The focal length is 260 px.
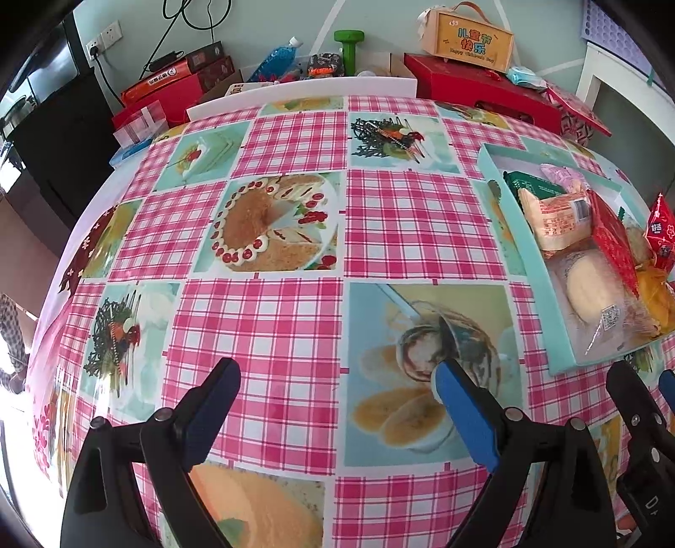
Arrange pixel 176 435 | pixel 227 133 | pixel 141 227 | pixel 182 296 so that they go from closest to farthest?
pixel 176 435 → pixel 182 296 → pixel 141 227 → pixel 227 133

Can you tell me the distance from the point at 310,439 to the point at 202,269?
14.9 centimetres

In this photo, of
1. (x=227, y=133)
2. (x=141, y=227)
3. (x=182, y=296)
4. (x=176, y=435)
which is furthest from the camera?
(x=227, y=133)

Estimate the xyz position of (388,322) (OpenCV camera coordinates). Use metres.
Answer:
(0.032, 0.020, 0.159)

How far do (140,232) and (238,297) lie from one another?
0.173 m

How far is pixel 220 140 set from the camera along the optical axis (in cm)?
27.7

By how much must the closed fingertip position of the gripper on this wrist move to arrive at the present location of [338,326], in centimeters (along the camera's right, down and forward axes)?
(0.1, -1.2, 2.9)

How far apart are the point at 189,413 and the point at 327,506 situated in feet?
0.330

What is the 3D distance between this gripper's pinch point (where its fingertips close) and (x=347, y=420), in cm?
3.9

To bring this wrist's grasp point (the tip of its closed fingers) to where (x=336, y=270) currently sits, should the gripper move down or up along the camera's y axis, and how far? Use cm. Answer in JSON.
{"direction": "up", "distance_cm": 4.8}

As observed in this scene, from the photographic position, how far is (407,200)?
0.209 m

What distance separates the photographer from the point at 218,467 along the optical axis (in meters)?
0.120

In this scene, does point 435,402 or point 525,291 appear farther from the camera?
point 525,291

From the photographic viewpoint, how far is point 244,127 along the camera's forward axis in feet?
0.925

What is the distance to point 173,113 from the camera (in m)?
0.412

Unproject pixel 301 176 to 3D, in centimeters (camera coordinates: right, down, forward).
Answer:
(-3.4, -11.0, 23.3)

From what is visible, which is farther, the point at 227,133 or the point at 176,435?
the point at 227,133

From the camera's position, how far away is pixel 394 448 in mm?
123

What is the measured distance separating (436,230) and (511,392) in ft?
0.435

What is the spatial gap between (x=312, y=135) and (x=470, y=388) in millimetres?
297

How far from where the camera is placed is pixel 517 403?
0.125 meters

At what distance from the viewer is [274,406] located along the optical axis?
13.9cm

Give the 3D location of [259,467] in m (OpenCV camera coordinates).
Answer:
(-0.045, 0.103, 0.120)

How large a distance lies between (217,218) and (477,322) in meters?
0.229

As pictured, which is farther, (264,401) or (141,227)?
(141,227)

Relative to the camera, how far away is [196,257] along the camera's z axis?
194 mm

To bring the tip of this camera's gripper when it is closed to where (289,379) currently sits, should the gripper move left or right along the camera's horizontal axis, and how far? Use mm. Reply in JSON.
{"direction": "left", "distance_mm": 28}
